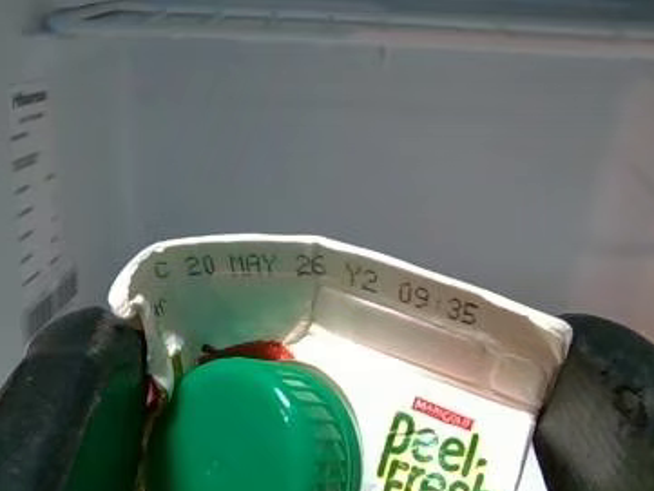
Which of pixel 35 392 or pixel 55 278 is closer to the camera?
pixel 35 392

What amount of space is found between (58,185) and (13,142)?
1.84 inches

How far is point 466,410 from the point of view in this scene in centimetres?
9.4

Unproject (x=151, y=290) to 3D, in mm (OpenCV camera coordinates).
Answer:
(-23, 6, 95)

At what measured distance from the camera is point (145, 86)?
401 millimetres

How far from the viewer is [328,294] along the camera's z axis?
0.327 feet

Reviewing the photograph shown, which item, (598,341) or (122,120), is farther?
(122,120)

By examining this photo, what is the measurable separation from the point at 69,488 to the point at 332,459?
0.03m

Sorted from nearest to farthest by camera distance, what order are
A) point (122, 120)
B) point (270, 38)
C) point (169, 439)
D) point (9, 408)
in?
point (9, 408)
point (169, 439)
point (270, 38)
point (122, 120)

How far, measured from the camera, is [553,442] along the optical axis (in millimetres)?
91

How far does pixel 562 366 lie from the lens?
8.9 cm

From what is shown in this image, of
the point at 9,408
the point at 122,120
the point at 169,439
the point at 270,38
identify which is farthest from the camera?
the point at 122,120

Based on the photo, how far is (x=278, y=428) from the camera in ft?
0.27

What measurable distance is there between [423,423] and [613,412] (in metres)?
0.03

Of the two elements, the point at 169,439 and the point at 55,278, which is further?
the point at 55,278

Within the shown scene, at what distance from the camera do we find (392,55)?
1.293 ft

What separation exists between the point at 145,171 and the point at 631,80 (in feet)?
0.88

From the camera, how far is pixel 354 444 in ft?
0.29

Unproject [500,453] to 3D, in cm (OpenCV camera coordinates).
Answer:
(2.2, 2.6, 9.2)

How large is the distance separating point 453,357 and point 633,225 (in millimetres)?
356

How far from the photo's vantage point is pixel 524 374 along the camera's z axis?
93 mm

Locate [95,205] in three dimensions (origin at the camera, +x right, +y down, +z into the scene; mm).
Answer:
(-121, -21, 377)

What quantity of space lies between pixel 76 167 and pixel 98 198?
31 millimetres
